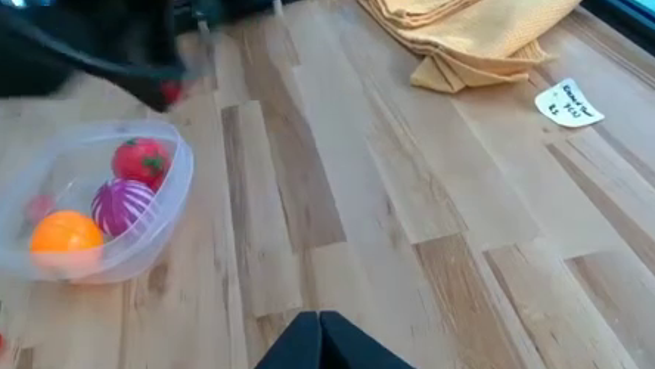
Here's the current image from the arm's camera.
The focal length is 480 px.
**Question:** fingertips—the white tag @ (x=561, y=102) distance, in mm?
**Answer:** 427 mm from the fingertips.

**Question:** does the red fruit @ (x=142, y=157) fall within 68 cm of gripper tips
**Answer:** Yes.

